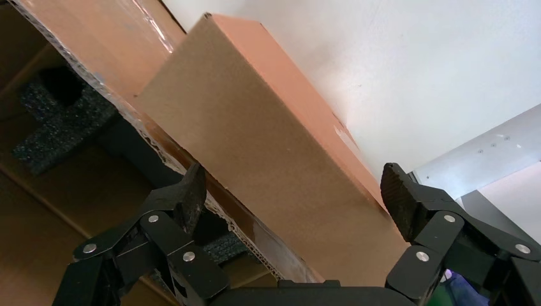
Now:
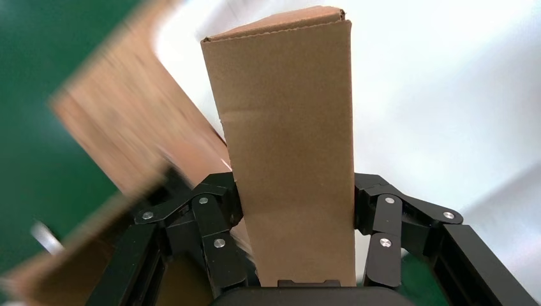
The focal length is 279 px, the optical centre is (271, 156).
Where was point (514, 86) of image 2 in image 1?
out of view
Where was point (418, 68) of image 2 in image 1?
out of view
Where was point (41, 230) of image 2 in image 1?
out of view
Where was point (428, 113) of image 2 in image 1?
out of view
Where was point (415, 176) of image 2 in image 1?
[431, 83]
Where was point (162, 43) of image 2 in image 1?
out of view
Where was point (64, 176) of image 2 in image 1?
out of view
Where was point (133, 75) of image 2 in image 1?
out of view
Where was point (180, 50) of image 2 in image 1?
out of view
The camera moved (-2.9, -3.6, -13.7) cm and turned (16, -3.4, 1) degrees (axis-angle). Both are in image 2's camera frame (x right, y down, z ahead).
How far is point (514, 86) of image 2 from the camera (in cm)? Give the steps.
Same point in image 1: out of view, so can't triangulate
Estimated depth ~ 46.2 cm
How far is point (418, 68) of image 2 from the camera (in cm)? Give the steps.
Same point in image 1: out of view, so can't triangulate
Estimated depth ~ 46.1 cm
